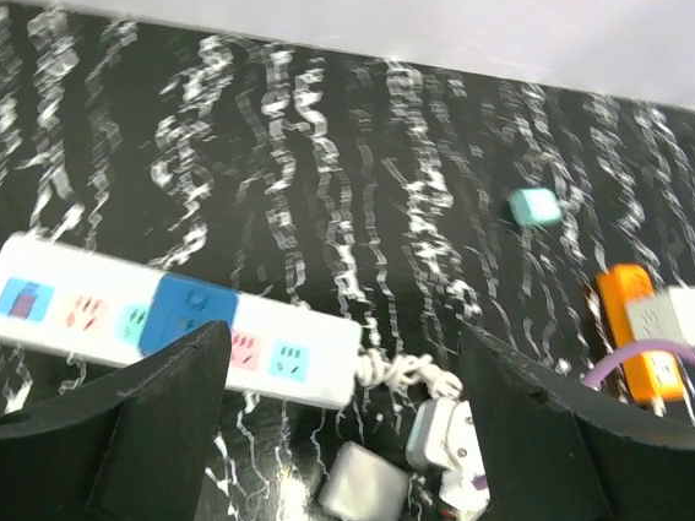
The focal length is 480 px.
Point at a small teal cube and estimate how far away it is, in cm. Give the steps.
Location: (536, 207)
Opposite edges: (512, 208), (558, 205)
Size in pixels = √((558 - 512)² + (208 - 205)²) = 46 px
True size ≈ 5.7 cm
Depth = focal length · true size / size in pixels = 480 · 5.7 / 46 = 59.5 cm
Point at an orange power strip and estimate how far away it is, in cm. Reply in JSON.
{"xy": [652, 376], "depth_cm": 54.2}
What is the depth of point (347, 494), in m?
0.38
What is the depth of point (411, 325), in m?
0.50
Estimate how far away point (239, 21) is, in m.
0.54
